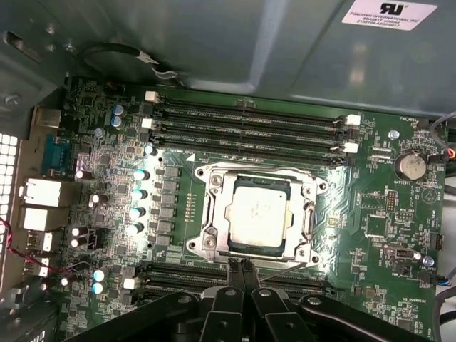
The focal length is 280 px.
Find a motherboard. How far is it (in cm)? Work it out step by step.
Position in the image: (195, 179)
Endpoints: (71, 208), (442, 207)
Apparent size = sqrt((442 - 71)^2 + (208 - 207)^2) = 371 px
True size ≈ 29.1 cm
Depth = focal length * true size / apparent size = 280 * 29.1 / 371 = 22.0 cm
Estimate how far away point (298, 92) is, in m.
0.209
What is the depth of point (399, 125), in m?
0.223
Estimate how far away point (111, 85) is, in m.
0.209
